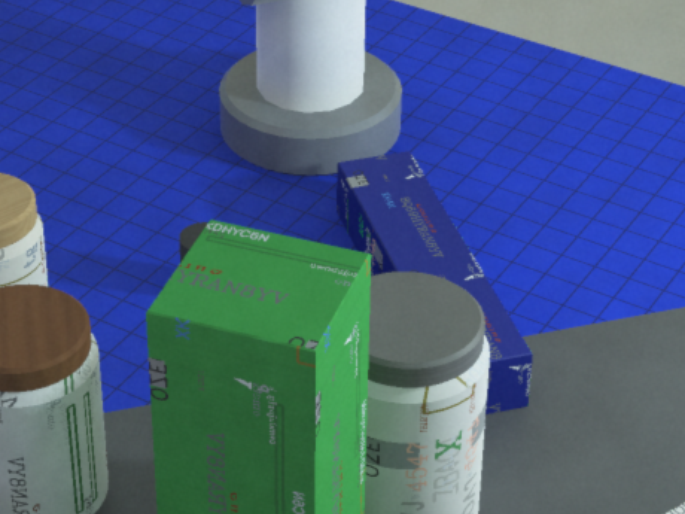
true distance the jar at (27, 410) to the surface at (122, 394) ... 6 inches.
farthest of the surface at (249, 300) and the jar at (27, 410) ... The jar at (27, 410).
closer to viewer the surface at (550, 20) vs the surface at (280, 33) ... The surface at (280, 33).
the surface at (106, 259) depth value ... 46 inches.
